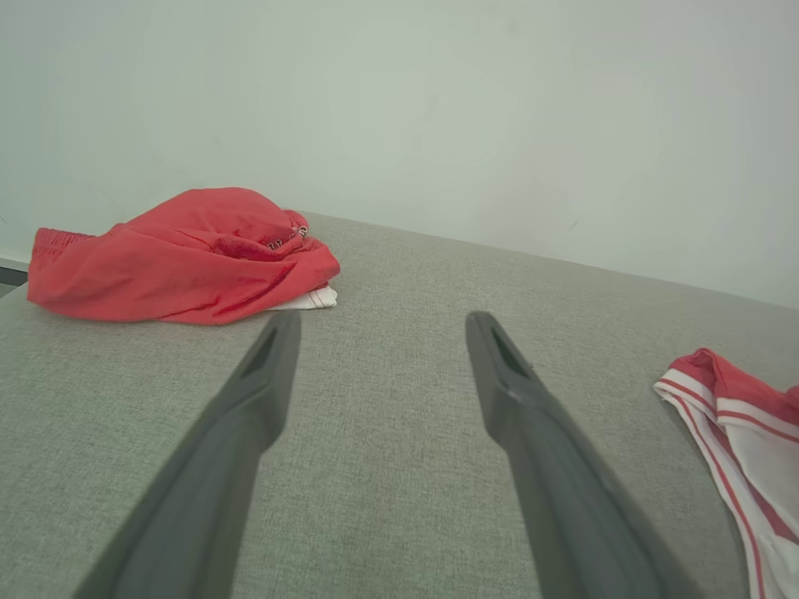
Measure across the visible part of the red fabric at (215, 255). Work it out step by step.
Physical size ≈ 23.2 cm
Opposite edges: (30, 264), (329, 251)
Size in the image = √((329 - 30)² + (264 - 251)²) = 299 px
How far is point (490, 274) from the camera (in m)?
0.402
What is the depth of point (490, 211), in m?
0.653
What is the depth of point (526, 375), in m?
0.085
